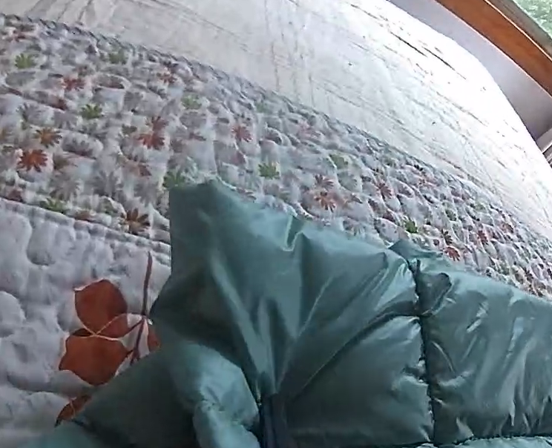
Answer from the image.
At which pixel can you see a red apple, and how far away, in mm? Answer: The camera can't see the red apple from here.
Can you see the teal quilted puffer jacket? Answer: Yes
